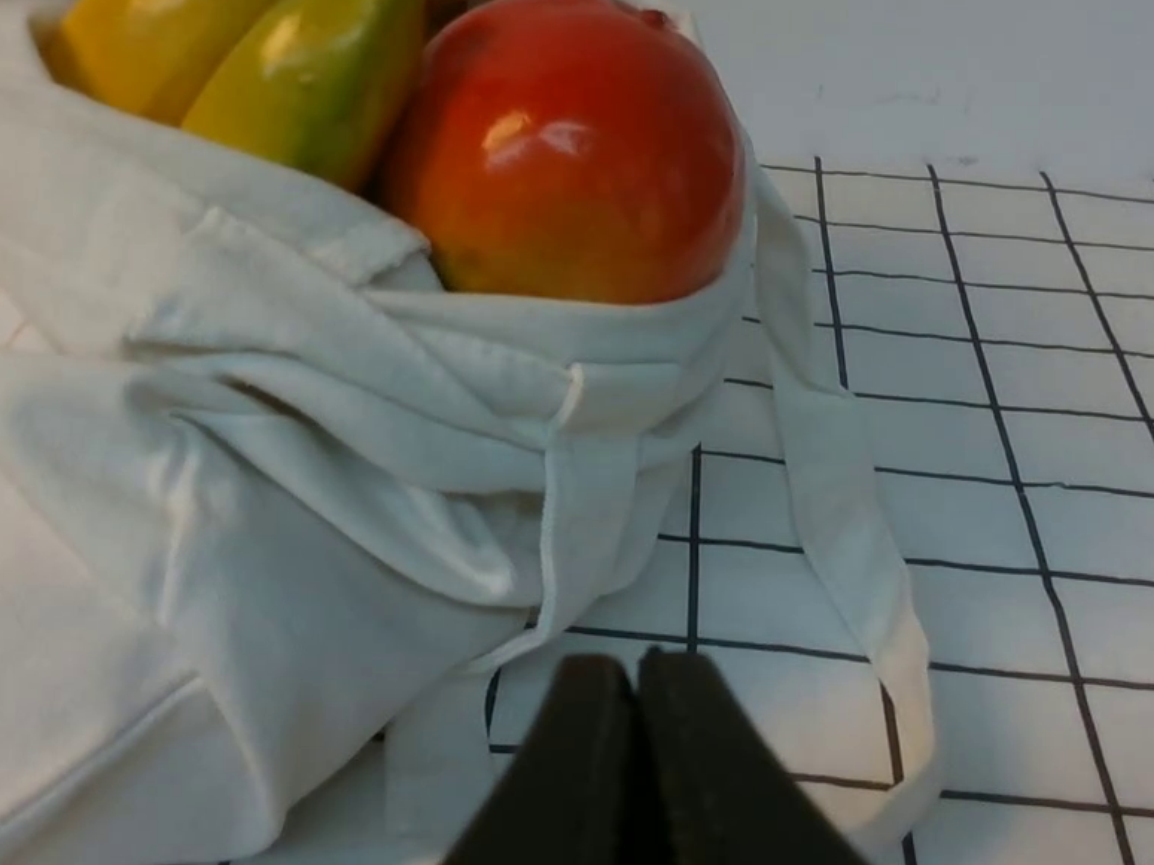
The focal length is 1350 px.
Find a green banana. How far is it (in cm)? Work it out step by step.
Position in the image: (319, 67)
Endpoints: (259, 21), (408, 99)
Apparent span = √((408 − 259)² + (99 − 21)²) = 168 px
Real span ≈ 2.7 cm
Distance = focal length × real span / apparent span = 1350 × 2.7 / 168 = 21.7 cm
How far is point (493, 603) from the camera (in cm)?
25.9
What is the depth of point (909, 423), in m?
0.411
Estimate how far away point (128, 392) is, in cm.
21.1
